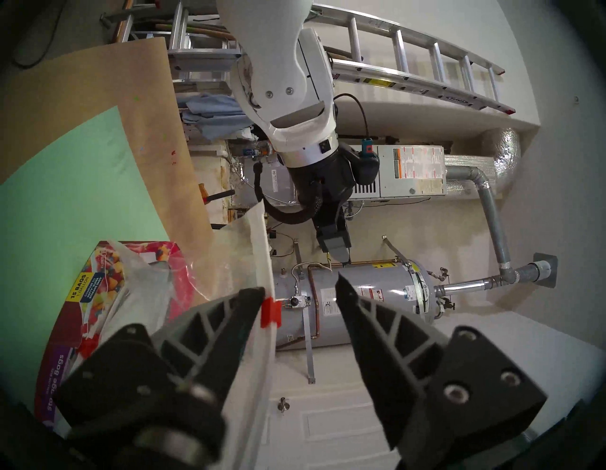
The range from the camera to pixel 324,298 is 1.631 meters.
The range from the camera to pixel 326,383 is 1.403 meters.
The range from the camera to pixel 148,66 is 0.237 meters.
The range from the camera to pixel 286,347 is 1.744 meters.
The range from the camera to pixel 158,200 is 0.287 meters.
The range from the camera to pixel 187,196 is 0.377 meters.
